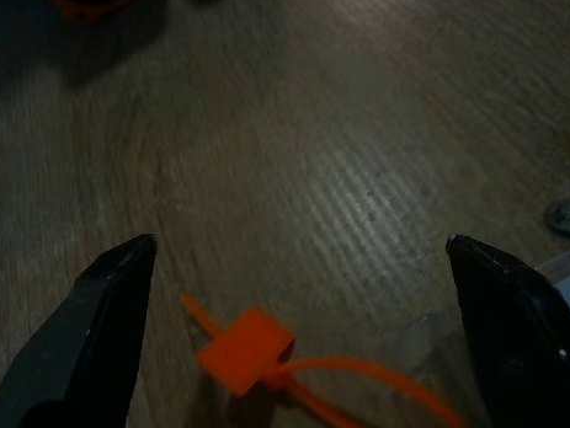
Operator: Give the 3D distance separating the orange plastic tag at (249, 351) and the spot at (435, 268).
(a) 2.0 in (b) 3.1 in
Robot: (a)
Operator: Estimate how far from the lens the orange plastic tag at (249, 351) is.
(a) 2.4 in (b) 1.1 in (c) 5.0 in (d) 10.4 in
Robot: (c)
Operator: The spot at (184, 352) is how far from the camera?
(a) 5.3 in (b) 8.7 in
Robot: (a)
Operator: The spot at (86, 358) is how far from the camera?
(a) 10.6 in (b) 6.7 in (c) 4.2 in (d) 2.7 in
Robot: (d)
